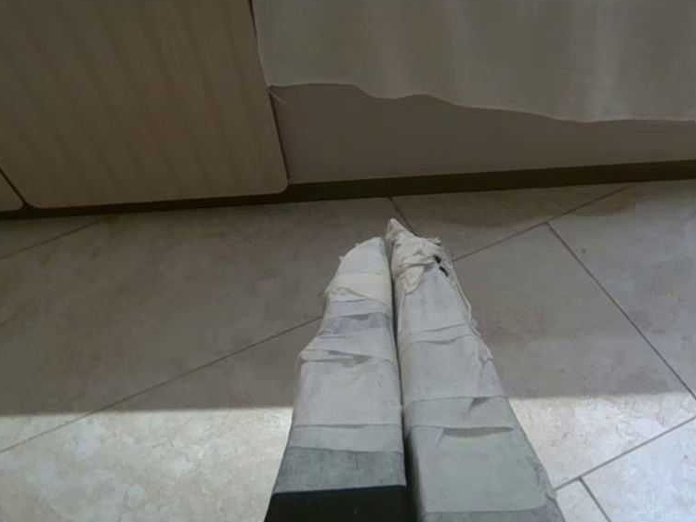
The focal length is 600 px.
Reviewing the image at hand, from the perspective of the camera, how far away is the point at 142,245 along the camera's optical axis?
966 millimetres

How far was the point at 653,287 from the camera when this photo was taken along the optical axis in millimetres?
854

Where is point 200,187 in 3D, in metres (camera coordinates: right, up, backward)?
(-0.231, 0.115, -0.946)

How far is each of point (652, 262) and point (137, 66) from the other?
0.76 meters

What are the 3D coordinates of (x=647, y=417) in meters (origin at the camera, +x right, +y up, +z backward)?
(0.372, -0.195, -0.744)

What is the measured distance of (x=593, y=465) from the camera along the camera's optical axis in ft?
2.34

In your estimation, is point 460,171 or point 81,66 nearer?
point 81,66

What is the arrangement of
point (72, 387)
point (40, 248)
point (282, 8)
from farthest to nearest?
point (40, 248)
point (72, 387)
point (282, 8)

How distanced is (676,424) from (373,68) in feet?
1.90

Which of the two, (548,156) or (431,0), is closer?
(431,0)

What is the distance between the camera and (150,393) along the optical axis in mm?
806

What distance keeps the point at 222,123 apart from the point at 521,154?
1.447 feet

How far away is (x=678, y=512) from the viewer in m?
0.68

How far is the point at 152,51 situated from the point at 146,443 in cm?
48.9

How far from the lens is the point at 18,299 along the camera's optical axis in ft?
3.02

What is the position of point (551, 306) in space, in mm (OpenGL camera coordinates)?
(286, -64, -848)

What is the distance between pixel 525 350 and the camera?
2.652 ft

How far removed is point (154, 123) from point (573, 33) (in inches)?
21.50

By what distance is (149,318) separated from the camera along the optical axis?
0.88 meters

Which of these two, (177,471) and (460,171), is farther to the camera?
(460,171)

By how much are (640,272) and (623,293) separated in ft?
0.16

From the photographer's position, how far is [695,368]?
0.78 meters

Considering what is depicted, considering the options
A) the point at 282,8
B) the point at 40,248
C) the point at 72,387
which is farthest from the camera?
the point at 40,248
